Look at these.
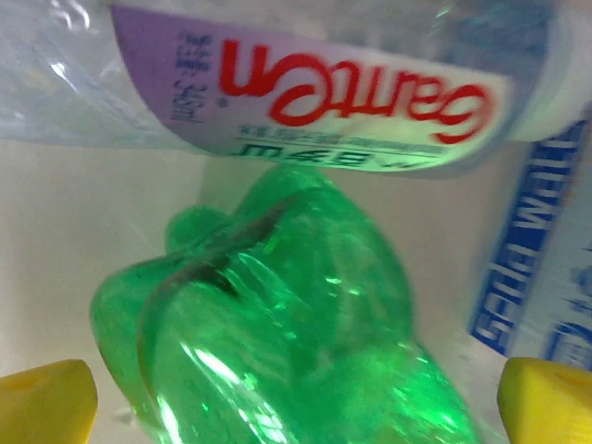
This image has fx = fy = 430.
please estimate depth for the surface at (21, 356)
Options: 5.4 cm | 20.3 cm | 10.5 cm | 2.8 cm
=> 10.5 cm
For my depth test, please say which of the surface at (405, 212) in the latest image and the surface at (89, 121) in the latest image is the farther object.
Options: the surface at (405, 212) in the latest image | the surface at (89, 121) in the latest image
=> the surface at (405, 212) in the latest image
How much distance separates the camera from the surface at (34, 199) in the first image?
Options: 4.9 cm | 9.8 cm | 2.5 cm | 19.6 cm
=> 9.8 cm
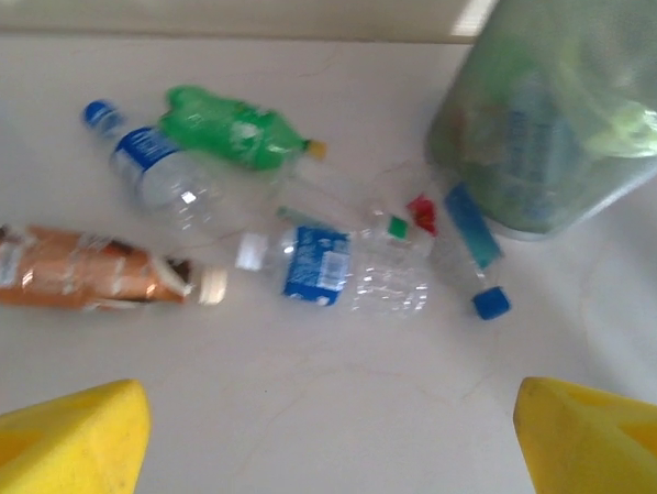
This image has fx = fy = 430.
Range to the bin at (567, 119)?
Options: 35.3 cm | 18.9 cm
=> 35.3 cm
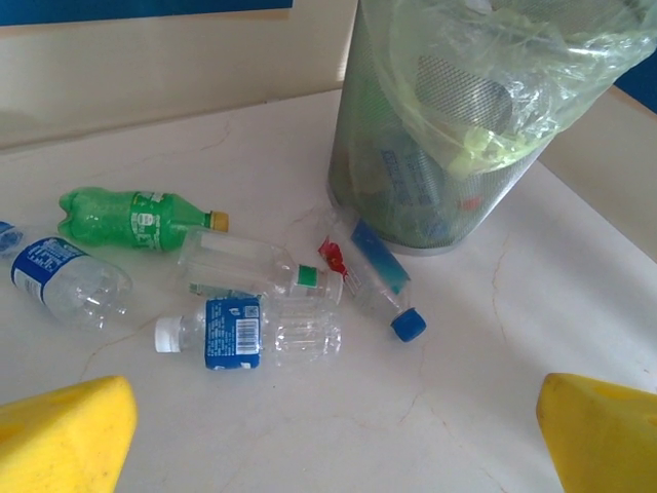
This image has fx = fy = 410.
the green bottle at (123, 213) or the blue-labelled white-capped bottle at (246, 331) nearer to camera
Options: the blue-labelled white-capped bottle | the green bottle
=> the blue-labelled white-capped bottle
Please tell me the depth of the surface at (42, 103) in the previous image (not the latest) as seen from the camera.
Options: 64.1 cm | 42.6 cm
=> 42.6 cm
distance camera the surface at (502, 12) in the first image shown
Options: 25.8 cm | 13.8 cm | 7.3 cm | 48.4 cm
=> 7.3 cm
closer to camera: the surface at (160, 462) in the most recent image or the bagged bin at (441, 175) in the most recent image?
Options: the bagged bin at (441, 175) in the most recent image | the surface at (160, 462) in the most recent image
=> the surface at (160, 462) in the most recent image
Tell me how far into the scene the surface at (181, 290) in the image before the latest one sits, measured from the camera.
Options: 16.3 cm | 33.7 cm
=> 33.7 cm
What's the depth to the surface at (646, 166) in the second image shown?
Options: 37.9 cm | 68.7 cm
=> 37.9 cm
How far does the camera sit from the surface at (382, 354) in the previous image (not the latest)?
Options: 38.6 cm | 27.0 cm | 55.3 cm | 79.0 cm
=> 38.6 cm
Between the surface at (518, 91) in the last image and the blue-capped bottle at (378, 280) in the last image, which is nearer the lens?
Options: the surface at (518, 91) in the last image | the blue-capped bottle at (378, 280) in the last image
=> the surface at (518, 91) in the last image
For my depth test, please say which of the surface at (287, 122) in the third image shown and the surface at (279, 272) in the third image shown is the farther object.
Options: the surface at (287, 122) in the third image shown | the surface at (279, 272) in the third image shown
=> the surface at (287, 122) in the third image shown
